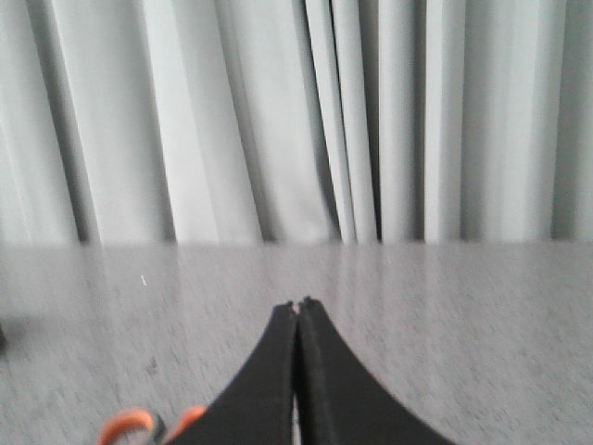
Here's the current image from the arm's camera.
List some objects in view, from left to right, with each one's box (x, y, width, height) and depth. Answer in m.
1. white curtain: [0, 0, 593, 245], 0.627 m
2. orange-handled scissors: [95, 405, 111, 40], 0.280 m

